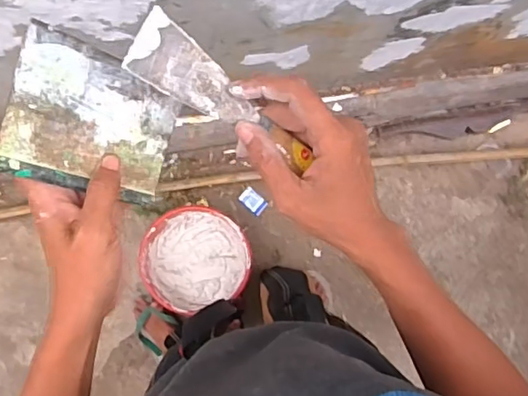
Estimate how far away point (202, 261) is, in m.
1.30
